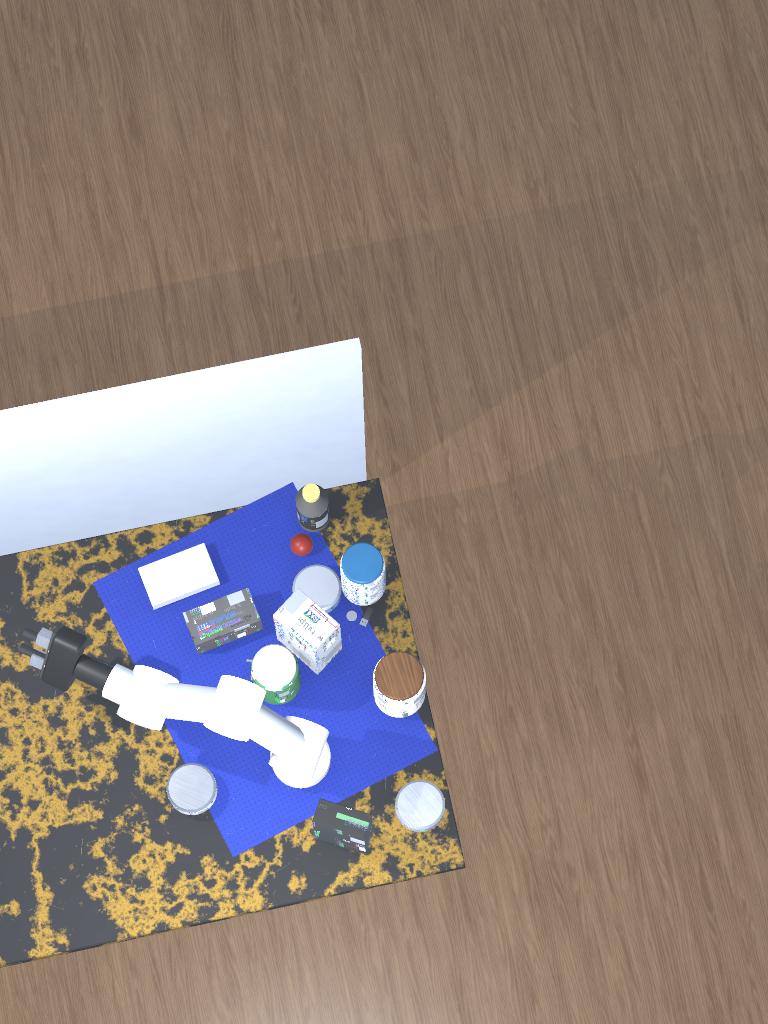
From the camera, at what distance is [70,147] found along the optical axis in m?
5.62

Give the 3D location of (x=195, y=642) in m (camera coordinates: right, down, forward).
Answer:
(-0.323, 0.224, 4.498)

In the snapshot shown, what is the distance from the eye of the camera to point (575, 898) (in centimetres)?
516.8

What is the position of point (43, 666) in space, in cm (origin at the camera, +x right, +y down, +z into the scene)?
(-56.5, 25.6, 435.1)

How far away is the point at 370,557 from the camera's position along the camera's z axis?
175.25 inches

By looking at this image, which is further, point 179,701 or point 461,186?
point 461,186

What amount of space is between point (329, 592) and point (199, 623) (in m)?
0.23

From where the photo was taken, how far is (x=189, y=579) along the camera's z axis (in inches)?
180.04

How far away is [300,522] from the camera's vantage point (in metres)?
4.61

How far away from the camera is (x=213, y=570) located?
4.58 m

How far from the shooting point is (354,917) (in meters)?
5.16

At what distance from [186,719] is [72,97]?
1869 millimetres

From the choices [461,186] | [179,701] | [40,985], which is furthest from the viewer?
[461,186]

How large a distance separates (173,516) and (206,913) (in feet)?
3.53

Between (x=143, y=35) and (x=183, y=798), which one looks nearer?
(x=183, y=798)

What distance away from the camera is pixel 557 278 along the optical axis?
18.142ft

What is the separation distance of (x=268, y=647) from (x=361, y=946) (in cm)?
96.1
